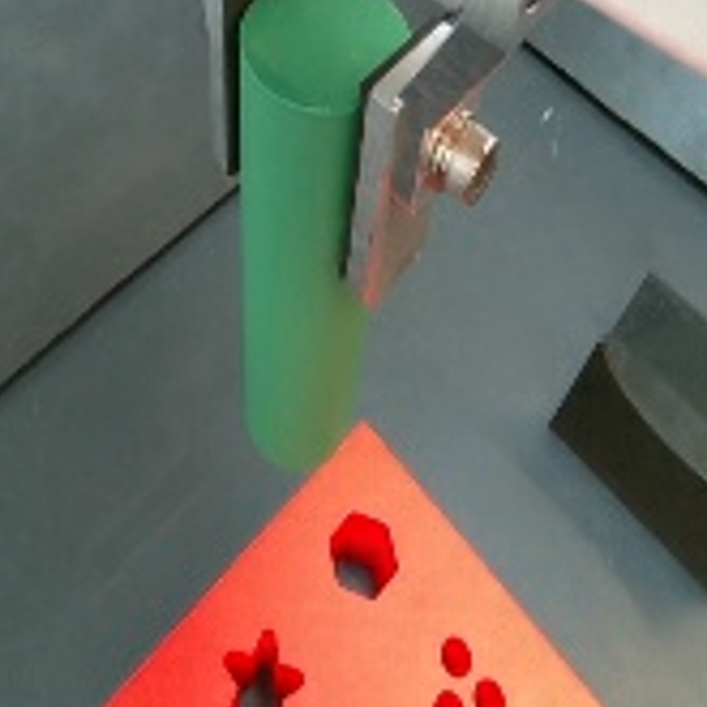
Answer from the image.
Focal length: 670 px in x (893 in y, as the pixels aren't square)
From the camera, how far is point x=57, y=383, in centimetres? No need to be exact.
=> 41 centimetres
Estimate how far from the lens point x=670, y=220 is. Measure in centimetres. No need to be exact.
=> 55 centimetres
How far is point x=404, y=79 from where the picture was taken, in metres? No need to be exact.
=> 0.12 metres
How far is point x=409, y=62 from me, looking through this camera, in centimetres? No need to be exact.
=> 12 centimetres
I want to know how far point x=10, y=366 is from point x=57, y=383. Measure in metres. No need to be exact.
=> 0.03 metres
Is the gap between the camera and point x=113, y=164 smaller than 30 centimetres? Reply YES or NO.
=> NO
